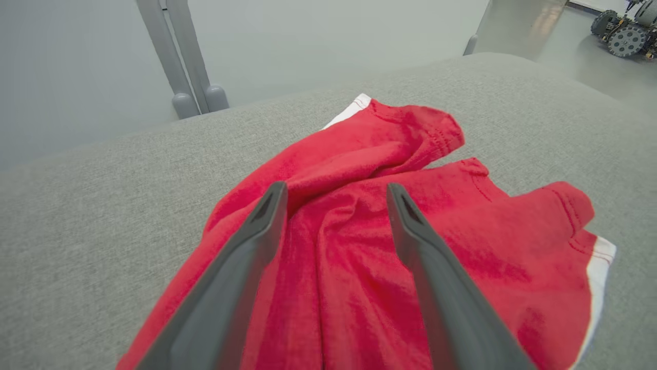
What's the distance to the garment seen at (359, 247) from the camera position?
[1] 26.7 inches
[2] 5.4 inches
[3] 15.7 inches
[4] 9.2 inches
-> 2
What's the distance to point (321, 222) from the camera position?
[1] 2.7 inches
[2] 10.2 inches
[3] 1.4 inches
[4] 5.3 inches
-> 4
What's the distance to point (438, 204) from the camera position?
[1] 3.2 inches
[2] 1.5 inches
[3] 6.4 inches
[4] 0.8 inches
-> 3
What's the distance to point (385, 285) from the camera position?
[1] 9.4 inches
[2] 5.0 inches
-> 2
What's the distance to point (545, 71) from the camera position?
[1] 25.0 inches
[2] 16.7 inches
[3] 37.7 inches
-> 2
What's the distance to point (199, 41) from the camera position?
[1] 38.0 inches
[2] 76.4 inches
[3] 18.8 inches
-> 3
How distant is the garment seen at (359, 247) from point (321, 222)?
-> 1.0 inches
